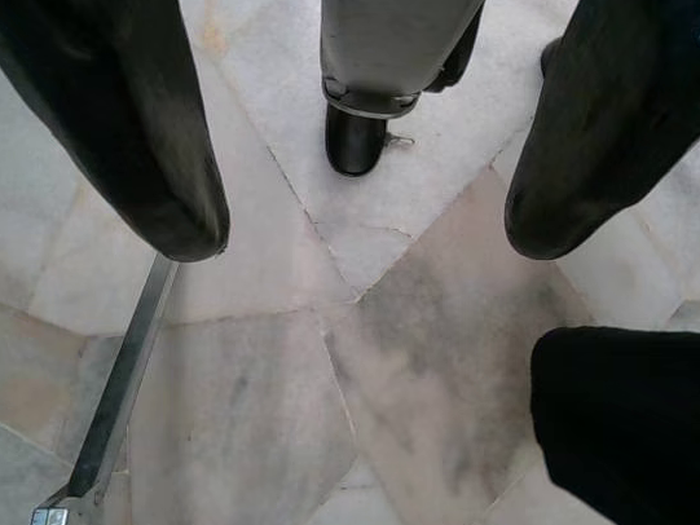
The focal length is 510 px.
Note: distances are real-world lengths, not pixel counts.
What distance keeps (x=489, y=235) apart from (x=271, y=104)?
12.10 inches

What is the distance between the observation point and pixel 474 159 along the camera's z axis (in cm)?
62.9

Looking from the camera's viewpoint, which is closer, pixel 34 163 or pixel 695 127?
pixel 695 127

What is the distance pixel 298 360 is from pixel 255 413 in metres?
0.08

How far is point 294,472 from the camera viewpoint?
0.62 m

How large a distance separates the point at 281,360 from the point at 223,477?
0.16 metres

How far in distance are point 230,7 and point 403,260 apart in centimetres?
36.1

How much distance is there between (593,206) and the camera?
3.11 inches

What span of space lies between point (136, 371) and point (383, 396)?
290mm

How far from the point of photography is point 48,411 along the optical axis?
614 millimetres

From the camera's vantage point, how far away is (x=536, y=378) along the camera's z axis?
1.957ft

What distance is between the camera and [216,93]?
61.4cm

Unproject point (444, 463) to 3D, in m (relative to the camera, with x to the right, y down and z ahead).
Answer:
(0.117, 0.251, 0.628)

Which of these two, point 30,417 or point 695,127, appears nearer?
point 695,127

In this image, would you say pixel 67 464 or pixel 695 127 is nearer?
pixel 695 127

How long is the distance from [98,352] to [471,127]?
0.53 meters

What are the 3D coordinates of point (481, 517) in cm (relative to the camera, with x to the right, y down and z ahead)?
(16.6, 32.2, 63.0)

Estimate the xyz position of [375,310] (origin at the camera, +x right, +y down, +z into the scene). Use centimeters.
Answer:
(3.1, 5.9, 62.5)

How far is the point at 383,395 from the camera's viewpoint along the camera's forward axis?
625mm

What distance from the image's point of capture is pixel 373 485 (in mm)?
622

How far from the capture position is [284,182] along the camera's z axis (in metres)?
0.62
